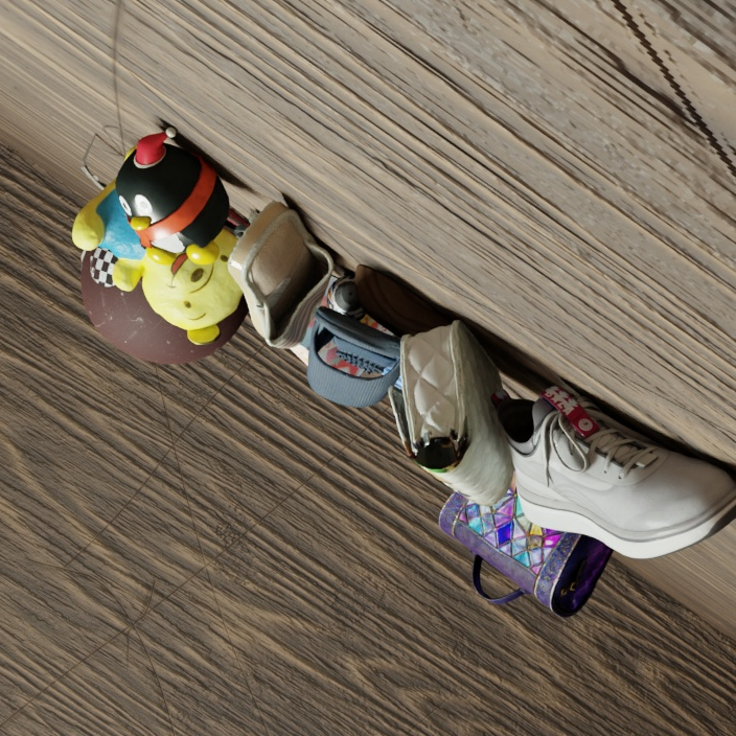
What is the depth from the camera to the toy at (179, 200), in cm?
90.8
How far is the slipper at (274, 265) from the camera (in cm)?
93.7
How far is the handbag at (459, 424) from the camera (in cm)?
89.2
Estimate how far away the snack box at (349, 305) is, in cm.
112.3
